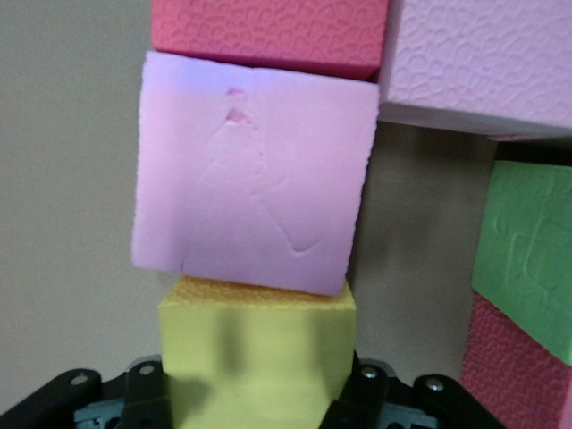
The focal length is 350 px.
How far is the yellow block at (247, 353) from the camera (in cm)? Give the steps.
True span ≈ 5.9 cm
Endpoints: (162, 353), (353, 353)
Span in pixels = 353 - 162 = 191 px
Distance from the camera = focal length * true span / span in pixels = 350 * 5.9 / 191 = 10.8 cm
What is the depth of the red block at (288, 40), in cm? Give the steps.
True span ≈ 6.0 cm
Endpoints: (151, 40), (382, 40)
Span in pixels = 382 - 151 = 231 px
Distance from the camera = focal length * true span / span in pixels = 350 * 6.0 / 231 = 9.1 cm
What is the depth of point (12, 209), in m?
0.158
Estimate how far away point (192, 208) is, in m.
0.097
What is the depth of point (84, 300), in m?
0.167
